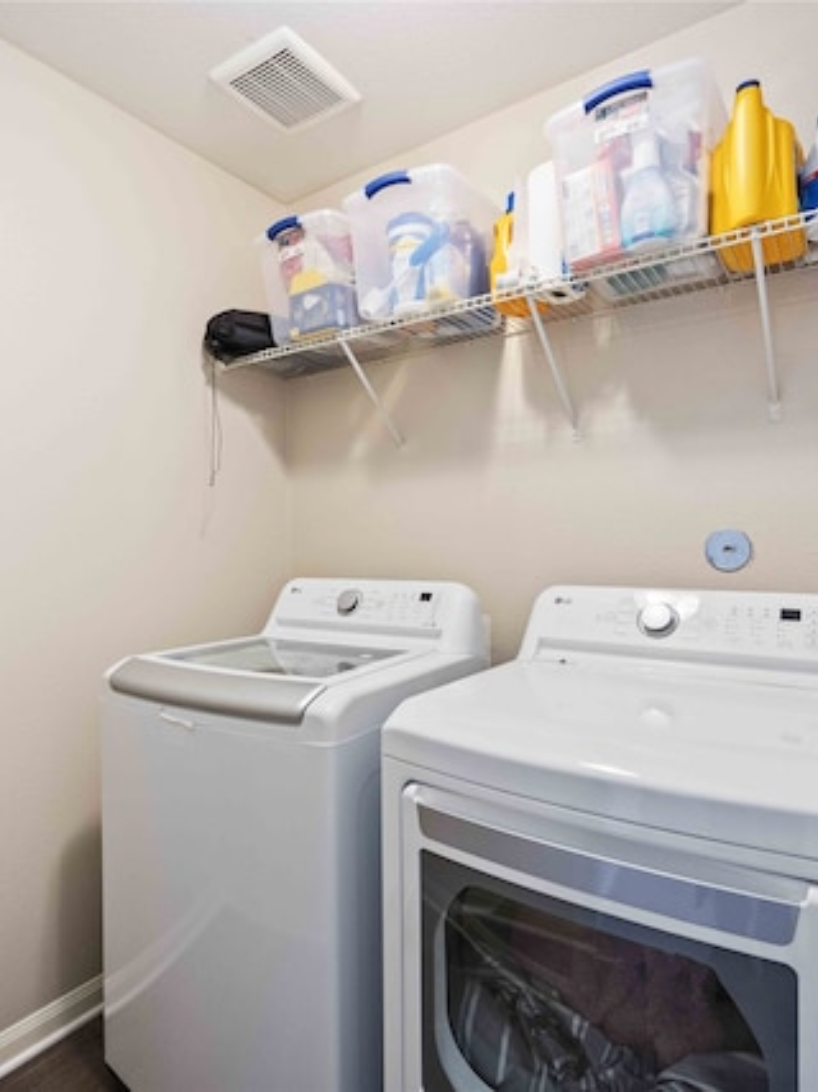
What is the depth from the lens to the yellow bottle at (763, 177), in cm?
116.6
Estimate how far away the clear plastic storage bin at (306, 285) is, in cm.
173.1
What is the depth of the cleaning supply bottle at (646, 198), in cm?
118.1
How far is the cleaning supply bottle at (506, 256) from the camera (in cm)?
149.3
